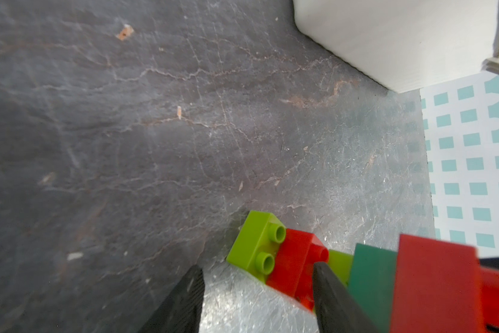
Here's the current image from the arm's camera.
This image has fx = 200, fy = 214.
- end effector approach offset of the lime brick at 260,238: 0.018 metres
